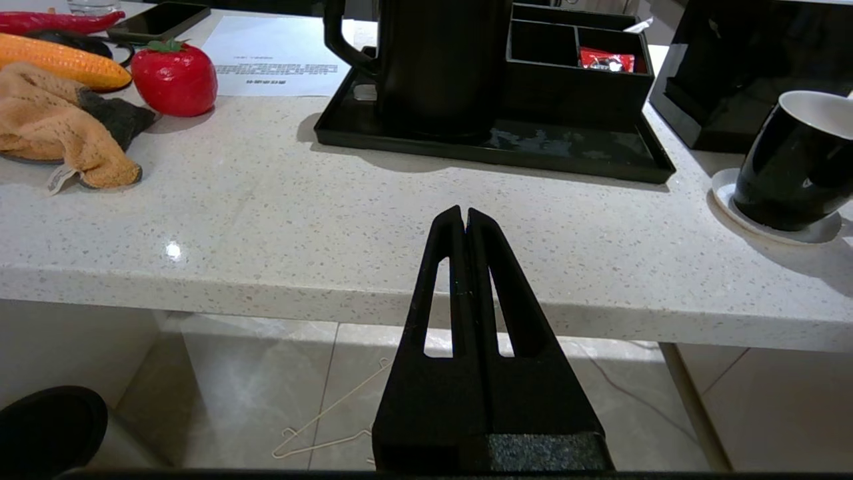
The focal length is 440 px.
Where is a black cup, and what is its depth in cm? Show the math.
Location: (795, 179)
Edge pixels: (780, 229), (825, 93)
Span in pixels = √((825 - 780)² + (229 - 93)²) = 143 px
True span ≈ 12.1 cm
Distance from the camera = focal length · true span / span in pixels = 440 · 12.1 / 143 = 37.2 cm
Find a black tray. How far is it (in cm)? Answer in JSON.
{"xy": [617, 152], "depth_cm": 45.8}
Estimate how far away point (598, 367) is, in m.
1.292
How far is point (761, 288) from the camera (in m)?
0.338
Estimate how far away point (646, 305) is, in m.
0.325
